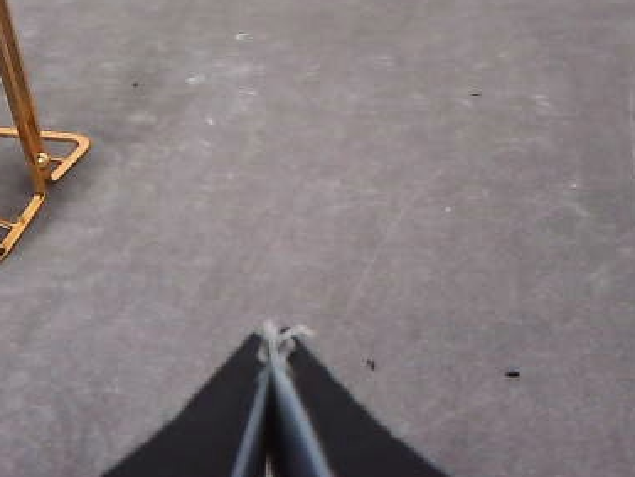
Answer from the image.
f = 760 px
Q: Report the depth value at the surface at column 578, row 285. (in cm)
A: 33
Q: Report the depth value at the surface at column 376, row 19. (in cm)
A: 60
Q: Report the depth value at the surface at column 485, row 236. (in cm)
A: 36
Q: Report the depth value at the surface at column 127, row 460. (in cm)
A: 9
